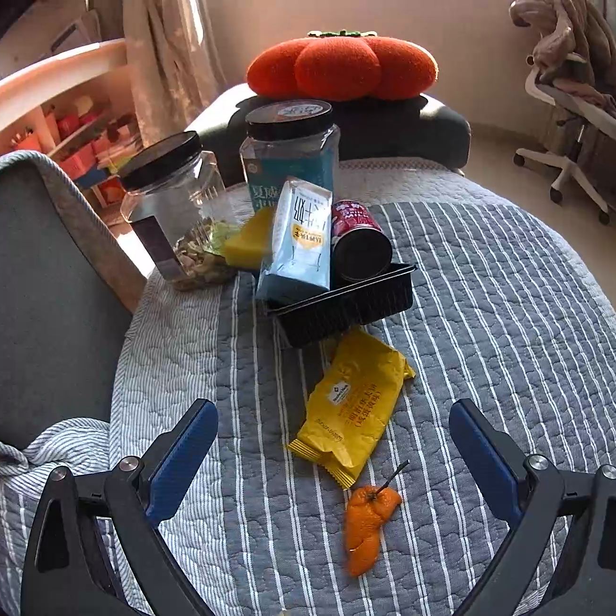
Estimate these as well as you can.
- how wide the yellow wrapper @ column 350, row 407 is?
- 2.4 in
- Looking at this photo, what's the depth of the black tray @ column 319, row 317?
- 7.3 in
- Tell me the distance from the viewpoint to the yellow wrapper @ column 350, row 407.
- 8.3 in
